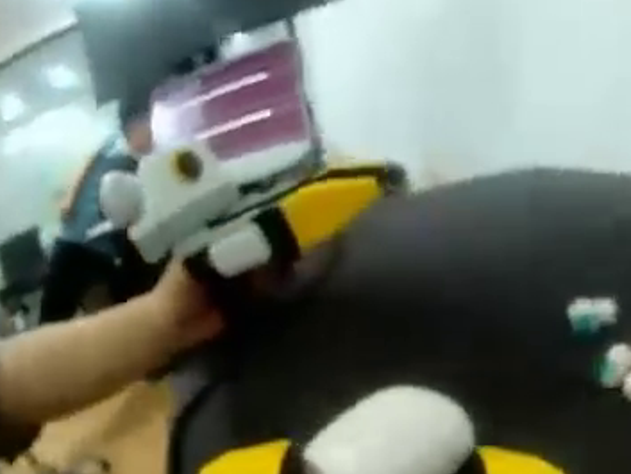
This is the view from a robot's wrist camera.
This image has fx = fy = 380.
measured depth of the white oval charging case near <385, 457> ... 0.092 m
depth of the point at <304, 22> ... 1.991 m
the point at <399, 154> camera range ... 1.389 m
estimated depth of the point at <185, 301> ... 0.256 m
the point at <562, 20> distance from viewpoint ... 0.518 m
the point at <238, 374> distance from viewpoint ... 0.219 m
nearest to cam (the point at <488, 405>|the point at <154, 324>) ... the point at <488, 405>
